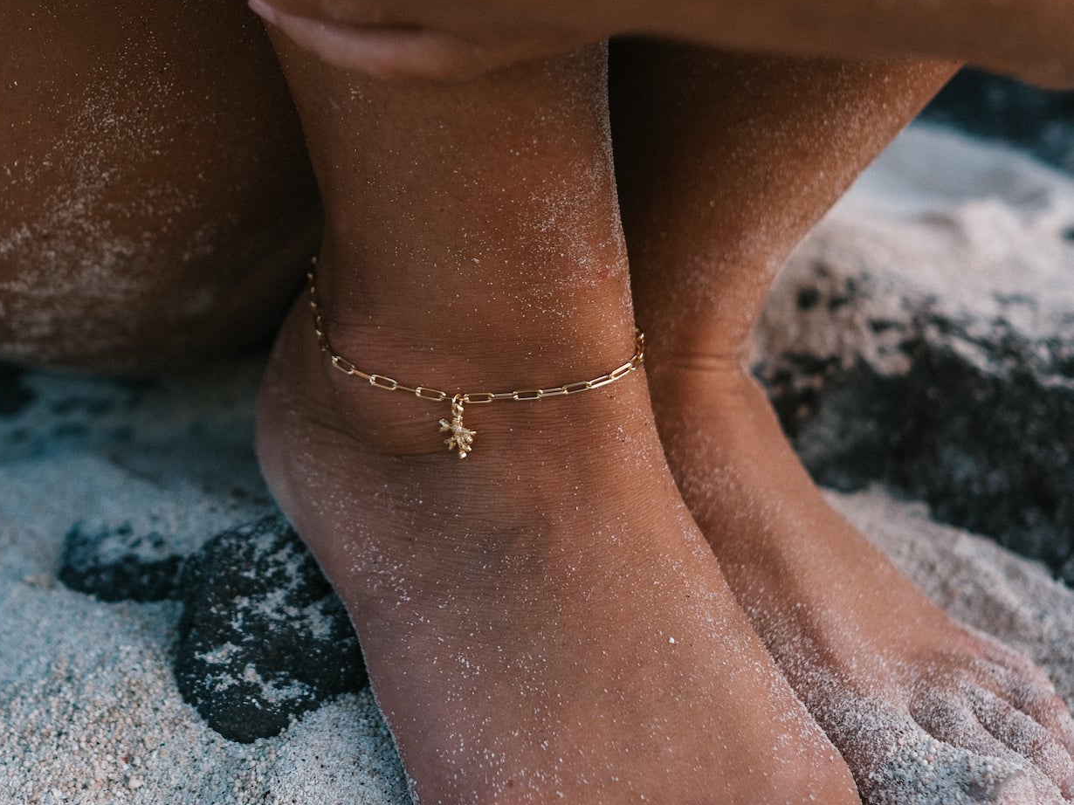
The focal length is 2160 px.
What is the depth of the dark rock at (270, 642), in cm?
48.9
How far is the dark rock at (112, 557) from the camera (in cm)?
51.7
